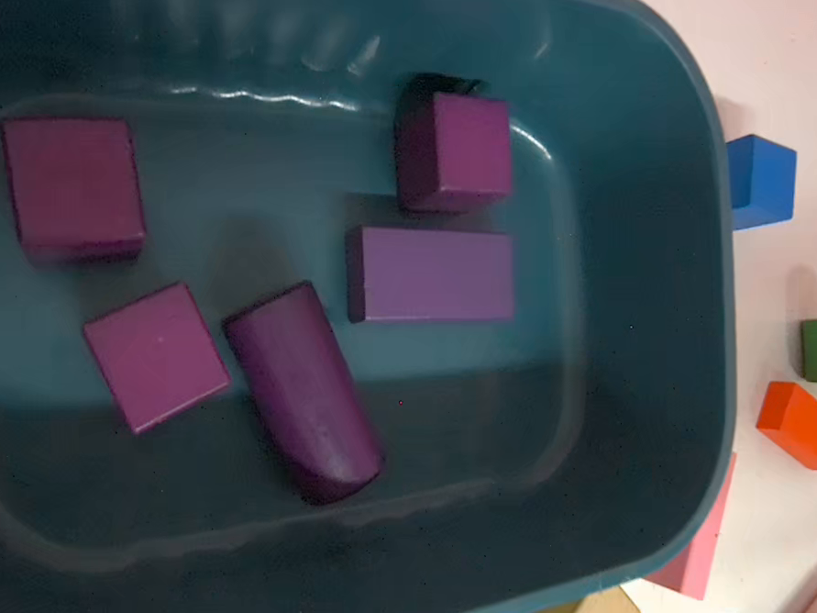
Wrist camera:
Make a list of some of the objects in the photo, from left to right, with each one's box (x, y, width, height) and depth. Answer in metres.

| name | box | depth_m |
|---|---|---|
| purple block | [1, 117, 145, 145] | 0.151 |
| purple block | [83, 283, 147, 151] | 0.159 |
| purple block | [225, 283, 158, 221] | 0.177 |
| purple block | [348, 227, 166, 95] | 0.201 |
| purple block | [396, 93, 117, 119] | 0.196 |
| pink block | [646, 457, 91, 143] | 0.251 |
| blue block | [727, 135, 70, 95] | 0.265 |

